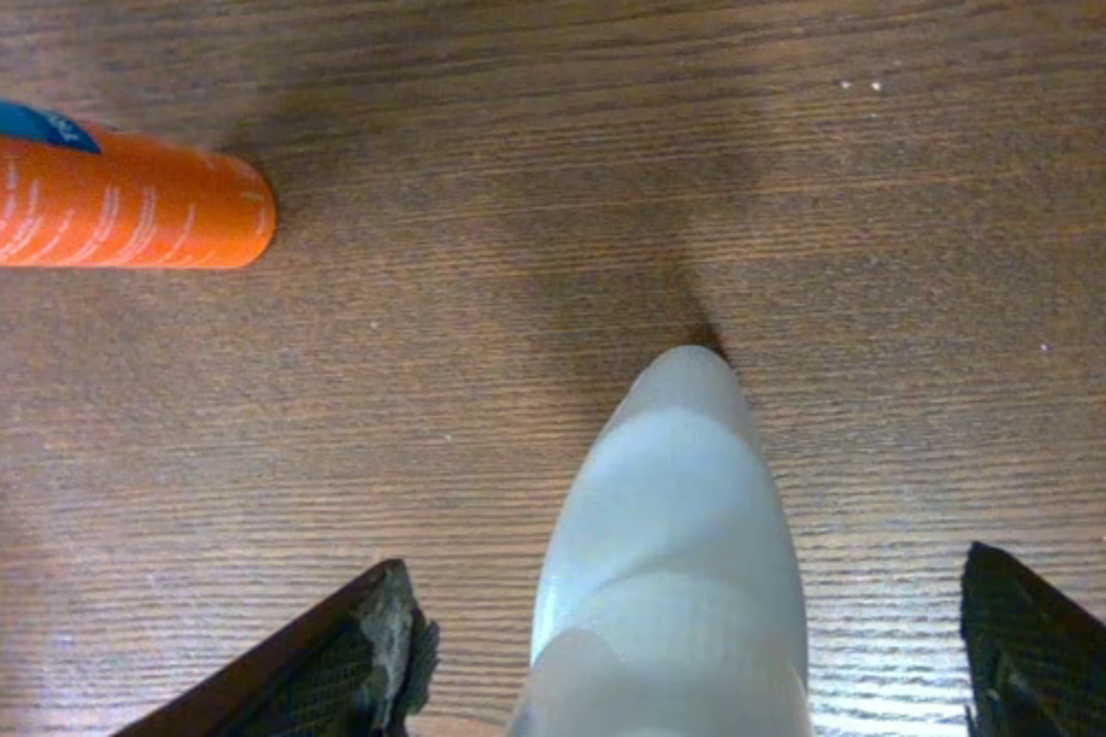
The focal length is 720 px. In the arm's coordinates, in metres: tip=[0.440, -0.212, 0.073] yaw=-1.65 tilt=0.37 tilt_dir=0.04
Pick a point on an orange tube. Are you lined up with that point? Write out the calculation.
Orange tube: pixel (86, 196)
Going straight down, the gripper lands at: (675, 462)
Offset right in the image ≈ -0.101 m
Offset up in the image ≈ 0.057 m
Image right, in the arm's axes = (cos(yaw), sin(yaw)) = (cos(-1.65), sin(-1.65)) = (-0.079, -0.997)
Image up, in the arm's axes = (-sin(yaw), cos(yaw)) = (0.997, -0.079)
Move = offset right · image right + offset up · image up = -0.101 · (-0.079, -0.997) + 0.057 · (0.997, -0.079) = (0.065, 0.096) m
New position = tip + move = (0.440, -0.212) + (0.065, 0.096) = (0.505, -0.116) m
Length of the move = √(0.065² + 0.096²) = 0.116 m
Lined up (within 0.02 m)? 0.116 ≥ 0.02, so no
